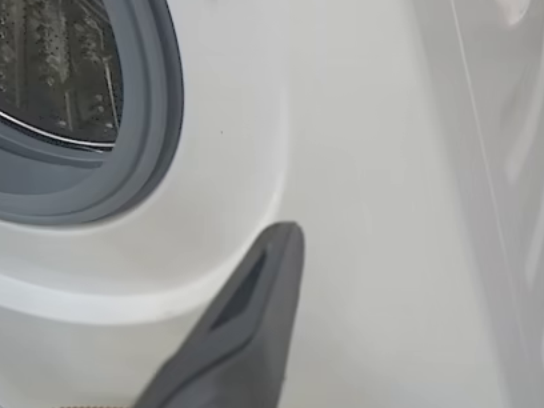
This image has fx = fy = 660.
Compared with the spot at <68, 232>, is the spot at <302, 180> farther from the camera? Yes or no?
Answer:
no
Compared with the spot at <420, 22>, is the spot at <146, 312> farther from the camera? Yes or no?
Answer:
yes
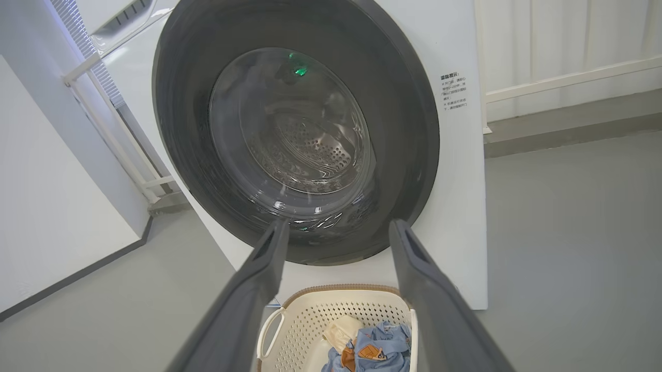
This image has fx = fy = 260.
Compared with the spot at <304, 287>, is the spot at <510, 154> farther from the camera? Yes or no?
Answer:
yes
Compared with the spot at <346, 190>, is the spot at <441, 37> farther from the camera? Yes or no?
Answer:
no
